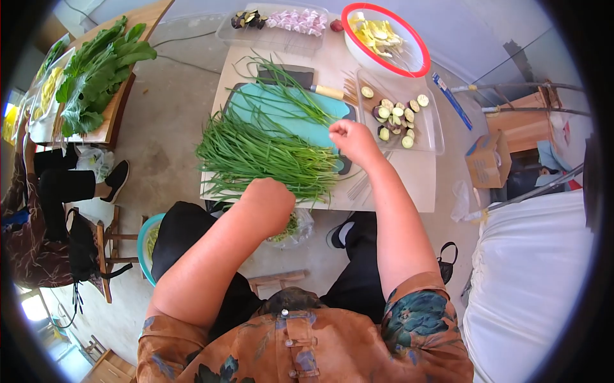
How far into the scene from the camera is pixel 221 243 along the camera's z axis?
233 millimetres

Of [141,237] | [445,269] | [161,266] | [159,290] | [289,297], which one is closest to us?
[159,290]

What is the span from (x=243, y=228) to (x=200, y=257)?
74 mm

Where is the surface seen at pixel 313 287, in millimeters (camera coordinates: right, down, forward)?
(68, 478, 814)

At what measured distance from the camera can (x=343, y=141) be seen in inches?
15.13

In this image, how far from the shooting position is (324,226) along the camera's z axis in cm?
83.0

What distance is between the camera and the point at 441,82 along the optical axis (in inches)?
38.68

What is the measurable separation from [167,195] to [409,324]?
929 millimetres

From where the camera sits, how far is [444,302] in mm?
183

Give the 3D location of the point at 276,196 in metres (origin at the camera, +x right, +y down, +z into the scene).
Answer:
(-0.034, 0.020, 0.300)

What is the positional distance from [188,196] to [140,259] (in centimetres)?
36.2

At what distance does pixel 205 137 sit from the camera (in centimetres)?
49.1

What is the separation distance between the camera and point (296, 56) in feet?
1.624

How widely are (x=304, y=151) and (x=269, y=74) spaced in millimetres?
278

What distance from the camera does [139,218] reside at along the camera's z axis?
2.322 feet

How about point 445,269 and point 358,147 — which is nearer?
point 358,147

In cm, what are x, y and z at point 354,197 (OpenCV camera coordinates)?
(16.3, 3.9, 55.9)

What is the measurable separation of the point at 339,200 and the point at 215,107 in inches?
17.57

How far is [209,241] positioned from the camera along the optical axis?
23.8cm

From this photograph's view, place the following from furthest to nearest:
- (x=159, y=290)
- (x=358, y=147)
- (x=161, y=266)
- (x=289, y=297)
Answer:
(x=289, y=297) → (x=358, y=147) → (x=161, y=266) → (x=159, y=290)

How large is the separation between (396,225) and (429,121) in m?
0.565

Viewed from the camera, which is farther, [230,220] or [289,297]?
[289,297]
